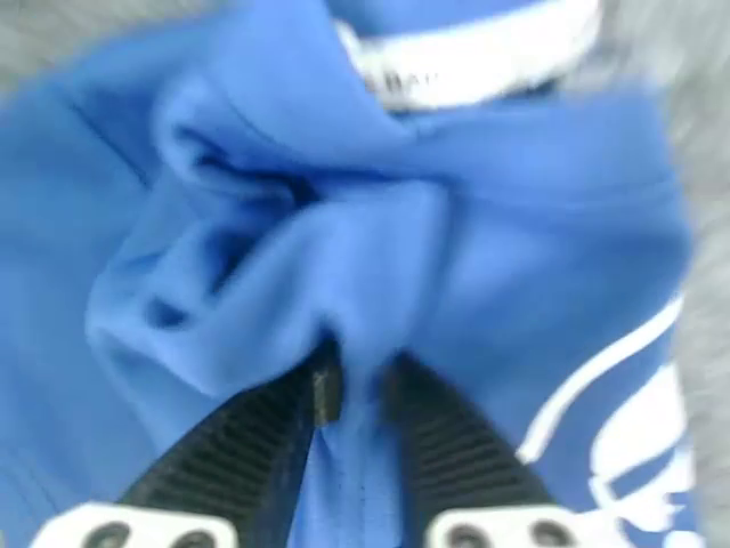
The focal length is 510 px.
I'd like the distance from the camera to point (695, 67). ~11.8 cm.
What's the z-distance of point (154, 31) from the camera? ~10.9 cm.
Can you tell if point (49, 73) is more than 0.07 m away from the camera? Yes.
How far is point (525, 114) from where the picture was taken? ~10.6 cm.
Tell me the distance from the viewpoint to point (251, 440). ~9.5 cm.
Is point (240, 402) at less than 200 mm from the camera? Yes.
